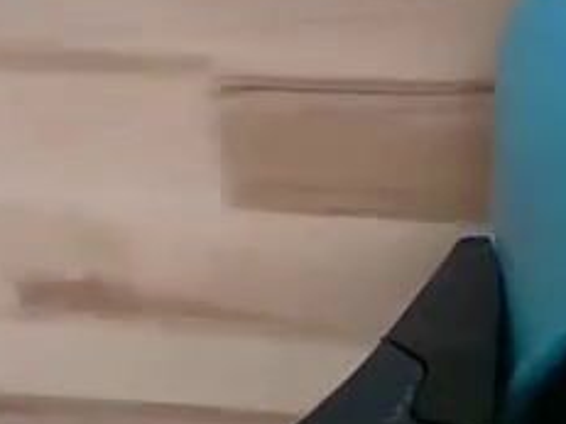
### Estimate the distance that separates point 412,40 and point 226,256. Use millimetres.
Roughly 81 millimetres in a straight line.

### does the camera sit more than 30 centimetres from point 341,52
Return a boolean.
false

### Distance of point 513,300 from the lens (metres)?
Its depth is about 0.085 metres.

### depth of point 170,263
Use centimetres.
It's 21.6 centimetres away.

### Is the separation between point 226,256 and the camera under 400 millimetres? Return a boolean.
true

